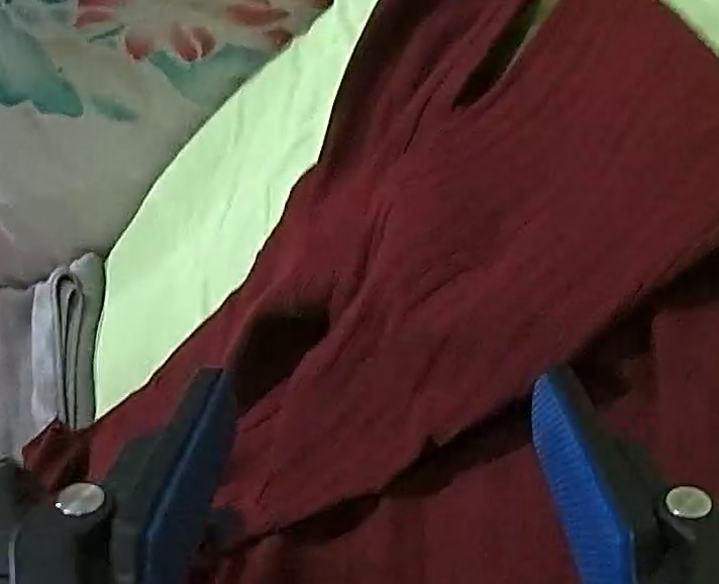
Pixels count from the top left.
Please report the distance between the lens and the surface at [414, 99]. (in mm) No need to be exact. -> 309
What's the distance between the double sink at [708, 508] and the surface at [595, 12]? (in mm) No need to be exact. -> double sink not visible
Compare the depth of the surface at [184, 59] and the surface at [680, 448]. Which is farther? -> surface at [184, 59]
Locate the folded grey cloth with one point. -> [55, 345]
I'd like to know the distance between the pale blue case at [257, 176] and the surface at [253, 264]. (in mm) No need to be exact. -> pale blue case not found
